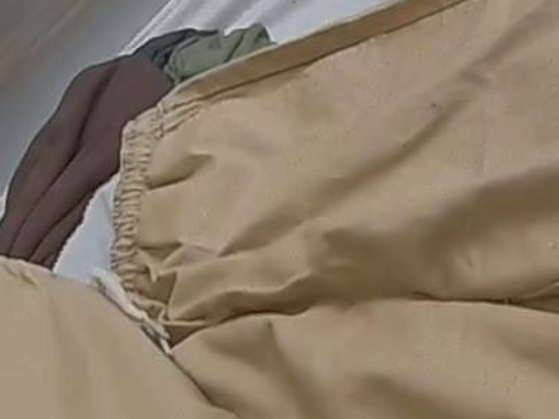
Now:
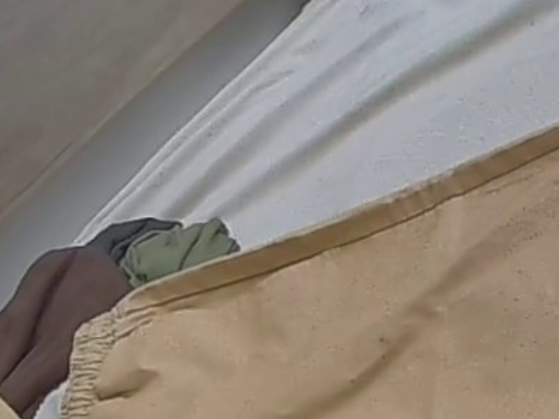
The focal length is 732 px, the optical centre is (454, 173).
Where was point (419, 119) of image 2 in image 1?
out of view
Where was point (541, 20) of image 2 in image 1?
out of view
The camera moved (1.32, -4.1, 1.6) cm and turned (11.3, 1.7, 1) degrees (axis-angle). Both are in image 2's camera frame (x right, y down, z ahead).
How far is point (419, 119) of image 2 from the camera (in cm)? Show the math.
Same point in image 1: out of view, so can't triangulate
Depth by eye ≈ 56.8 cm
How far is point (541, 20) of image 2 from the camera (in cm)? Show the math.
Same point in image 1: out of view, so can't triangulate
Depth by eye ≈ 58.0 cm
